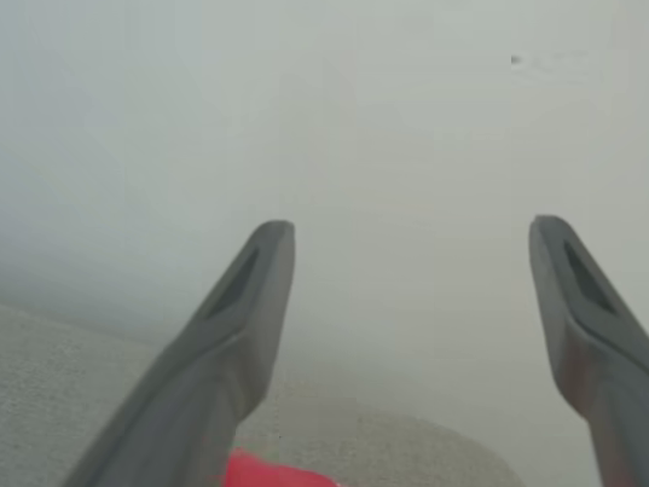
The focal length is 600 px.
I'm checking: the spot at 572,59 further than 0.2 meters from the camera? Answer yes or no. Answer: Yes
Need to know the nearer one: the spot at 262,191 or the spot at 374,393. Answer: spot at 262,191
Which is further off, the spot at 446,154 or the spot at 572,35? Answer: spot at 446,154
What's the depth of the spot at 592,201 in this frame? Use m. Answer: 0.400
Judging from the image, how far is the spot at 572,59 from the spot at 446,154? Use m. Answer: 0.104
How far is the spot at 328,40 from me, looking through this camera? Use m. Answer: 0.380
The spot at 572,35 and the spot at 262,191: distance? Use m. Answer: 0.238
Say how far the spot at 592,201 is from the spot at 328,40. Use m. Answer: 0.214
